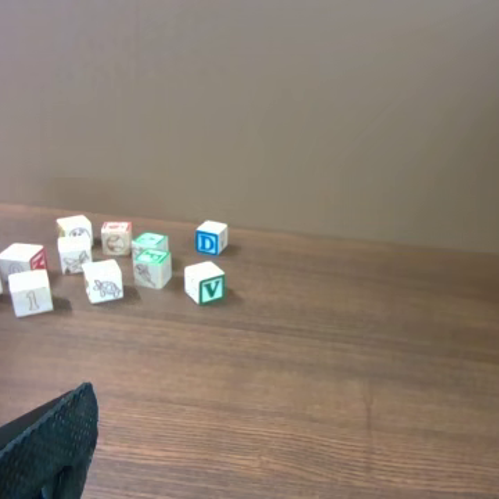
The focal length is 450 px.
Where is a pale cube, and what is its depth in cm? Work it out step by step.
Location: (28, 283)
Edges: (26, 272), (34, 313)
Size in pixels = √((34 − 26)² + (313 − 272)²) = 42 px
True size ≈ 3.8 cm
Depth = focal length × true size ÷ size in pixels = 450 × 3.8 ÷ 42 = 40.7 cm
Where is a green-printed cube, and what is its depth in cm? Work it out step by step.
Location: (154, 258)
Edges: (133, 268), (171, 268)
Size in pixels = 171 − 133 = 38 px
True size ≈ 3.7 cm
Depth = focal length × true size ÷ size in pixels = 450 × 3.7 ÷ 38 = 43.8 cm
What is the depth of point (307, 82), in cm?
54.8
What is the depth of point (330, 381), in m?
0.369
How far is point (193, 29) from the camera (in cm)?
52.3
